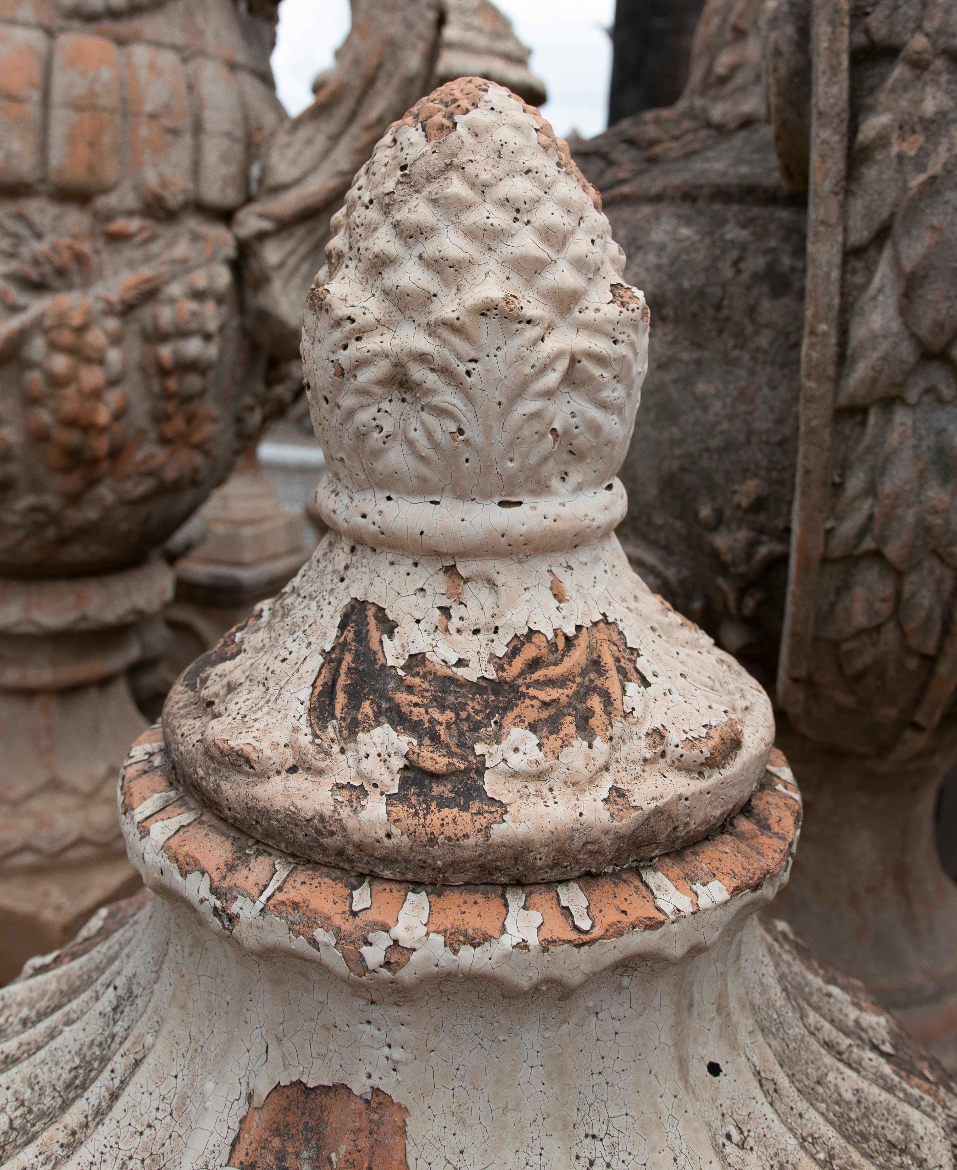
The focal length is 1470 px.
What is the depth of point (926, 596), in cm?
70.4
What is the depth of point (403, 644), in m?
0.532
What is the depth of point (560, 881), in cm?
51.1
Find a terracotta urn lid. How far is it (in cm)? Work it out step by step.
Position in the image: (468, 552)
Edge pixels: (468, 880), (474, 79)
Apparent size = √((474 − 468)² + (880 − 79)²) = 801 px
Real size ≈ 29.0 cm
Depth = focal length × real size ÷ apparent size = 1470 × 29.0 ÷ 801 = 53.2 cm
